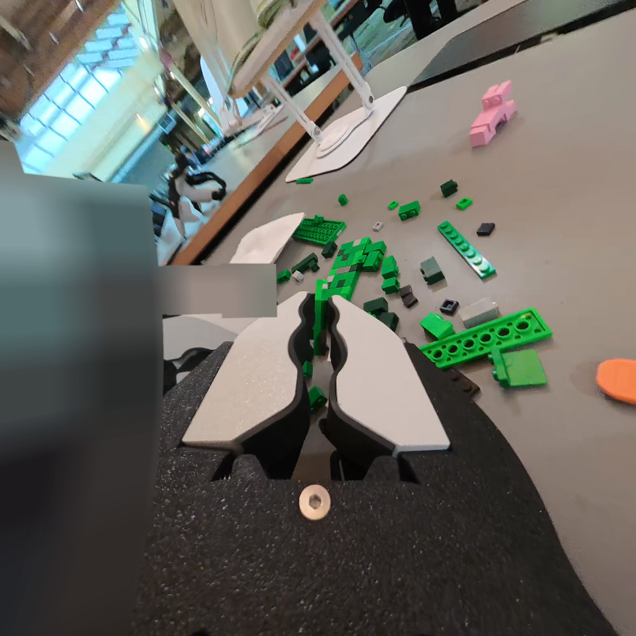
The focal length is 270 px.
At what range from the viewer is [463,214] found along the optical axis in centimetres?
19.6

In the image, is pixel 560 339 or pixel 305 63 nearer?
pixel 560 339

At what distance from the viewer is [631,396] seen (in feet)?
0.301

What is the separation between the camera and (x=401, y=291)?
18.7 centimetres

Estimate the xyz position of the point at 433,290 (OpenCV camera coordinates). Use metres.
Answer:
(0.076, -0.018, 0.176)

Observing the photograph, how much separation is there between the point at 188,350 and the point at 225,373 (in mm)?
85

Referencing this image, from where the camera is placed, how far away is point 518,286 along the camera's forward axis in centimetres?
14.2

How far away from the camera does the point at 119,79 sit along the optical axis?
481.4cm

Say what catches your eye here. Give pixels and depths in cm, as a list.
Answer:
- long green plate [466,249]: 17.2 cm
- green lego assembly [321,320]: 13.3 cm
- holed green plate [489,335]: 13.4 cm

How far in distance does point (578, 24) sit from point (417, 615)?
42.5cm

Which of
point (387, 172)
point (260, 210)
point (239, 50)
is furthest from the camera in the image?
point (260, 210)

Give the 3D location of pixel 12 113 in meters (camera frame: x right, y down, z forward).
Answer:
(-4.558, -3.059, 3.984)

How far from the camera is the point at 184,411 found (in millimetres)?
70

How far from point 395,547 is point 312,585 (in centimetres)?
1.4

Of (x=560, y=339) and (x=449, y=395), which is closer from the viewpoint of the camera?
(x=449, y=395)

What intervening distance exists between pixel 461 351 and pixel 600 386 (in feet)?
0.166

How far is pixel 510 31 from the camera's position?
299 millimetres

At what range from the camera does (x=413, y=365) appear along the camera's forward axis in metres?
0.085
